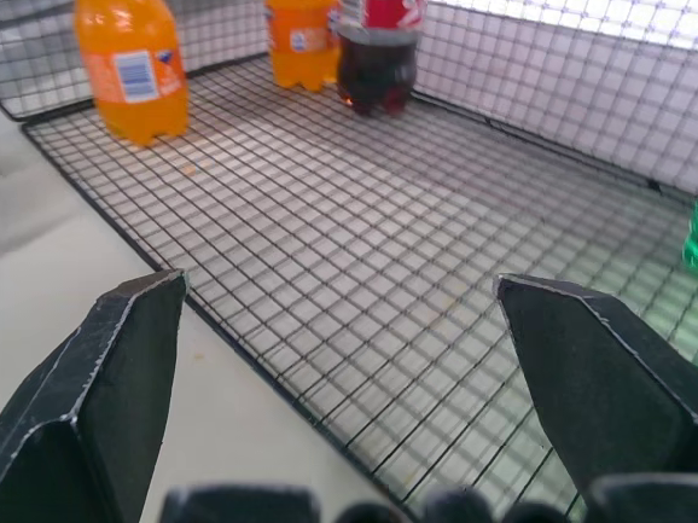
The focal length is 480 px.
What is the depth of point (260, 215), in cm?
27.7
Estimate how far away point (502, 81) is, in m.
0.372
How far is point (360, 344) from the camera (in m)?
0.210
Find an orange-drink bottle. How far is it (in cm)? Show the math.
Location: (124, 22)
Edges: (81, 49), (174, 26)
Size in the image = sqrt((174 - 81)^2 + (49 - 26)^2) = 96 px
True size: about 5.9 cm
Distance = focal length * true size / size in the image = 480 * 5.9 / 96 = 29.5 cm
